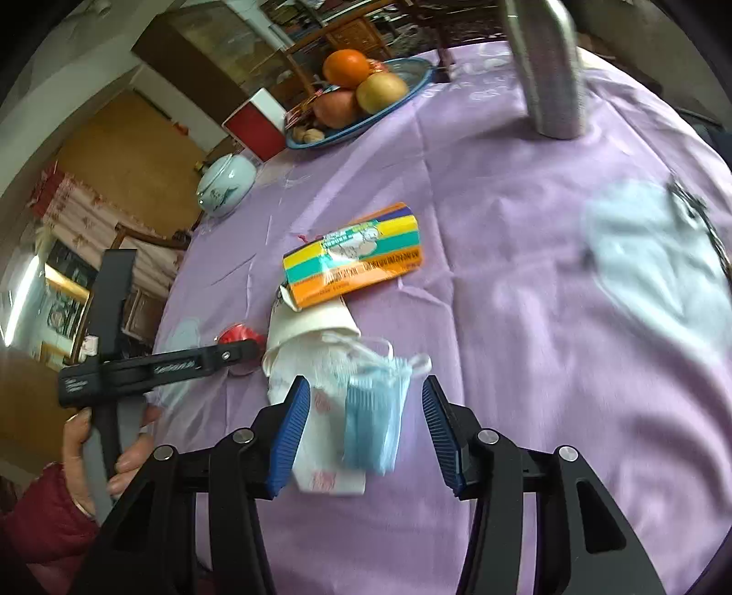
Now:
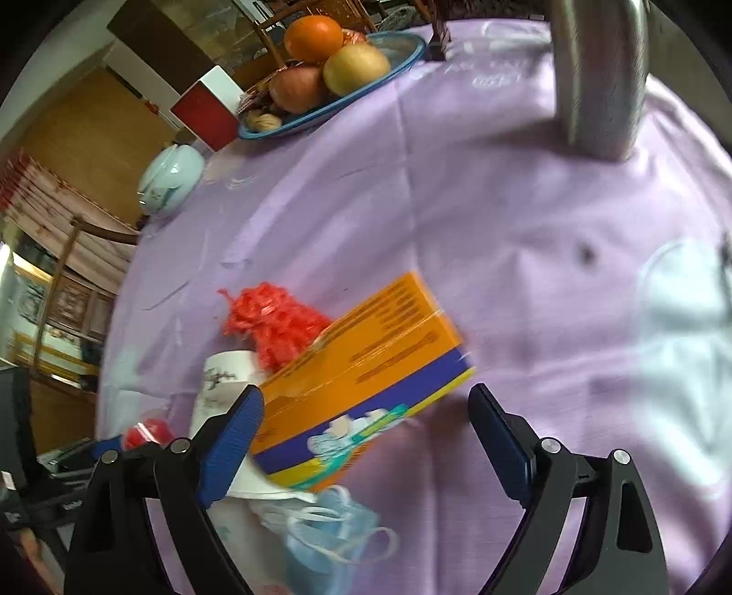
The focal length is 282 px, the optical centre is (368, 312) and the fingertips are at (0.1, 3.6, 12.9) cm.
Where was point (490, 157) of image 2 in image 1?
[479, 146]
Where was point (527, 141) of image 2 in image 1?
[507, 134]
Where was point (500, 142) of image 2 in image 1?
[487, 136]
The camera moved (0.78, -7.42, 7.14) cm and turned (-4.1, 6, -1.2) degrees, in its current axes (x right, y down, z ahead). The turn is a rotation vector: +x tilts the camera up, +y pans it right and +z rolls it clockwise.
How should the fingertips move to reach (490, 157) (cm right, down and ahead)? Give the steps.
Match in image 1: (479, 146)
Lens distortion: too large to triangulate
Depth by eye ≈ 16.5 cm
Right of the camera ≈ 8.6 cm
Down from the camera ≈ -11.1 cm
From the fingertips = (right, down, depth) - fingertips = (8.6, -11.1, 16.5) - (0.1, 3.6, 12.9) = (8.5, -14.7, 3.6) cm
Between the fingers? no
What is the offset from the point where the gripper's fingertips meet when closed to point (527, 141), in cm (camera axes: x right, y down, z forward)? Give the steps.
Match in image 1: (507, 134)
Lens distortion: too large to triangulate
Depth by eye ≈ 15.7 cm
Right of the camera ≈ 11.9 cm
Down from the camera ≈ -12.8 cm
From the fingertips = (right, down, depth) - fingertips = (11.9, -12.8, 15.7) - (0.1, 3.6, 12.9) = (11.8, -16.4, 2.8) cm
Between the fingers? no
